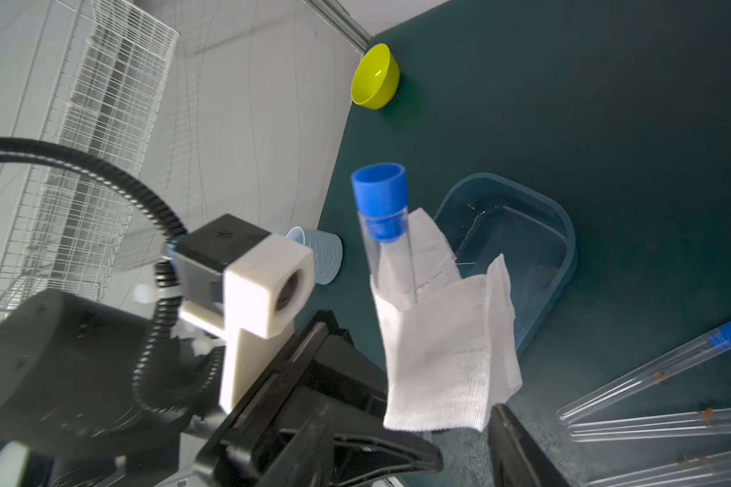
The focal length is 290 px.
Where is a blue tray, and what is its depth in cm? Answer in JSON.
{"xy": [554, 254], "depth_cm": 32.6}
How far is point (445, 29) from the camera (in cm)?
53.7
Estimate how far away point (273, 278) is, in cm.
11.7
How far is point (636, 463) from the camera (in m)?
0.250
